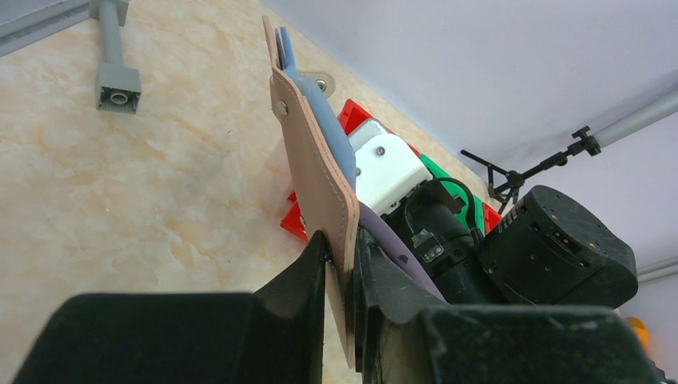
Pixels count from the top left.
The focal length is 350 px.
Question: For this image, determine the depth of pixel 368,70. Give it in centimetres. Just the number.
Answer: 64.3

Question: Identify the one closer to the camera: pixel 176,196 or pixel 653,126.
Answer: pixel 176,196

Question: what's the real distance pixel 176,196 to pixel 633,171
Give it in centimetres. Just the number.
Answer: 80.3

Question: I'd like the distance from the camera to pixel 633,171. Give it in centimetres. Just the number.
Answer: 66.8

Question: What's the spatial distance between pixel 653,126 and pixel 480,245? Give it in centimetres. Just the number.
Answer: 61.0

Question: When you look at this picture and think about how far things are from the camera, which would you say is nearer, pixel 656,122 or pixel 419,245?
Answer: pixel 419,245

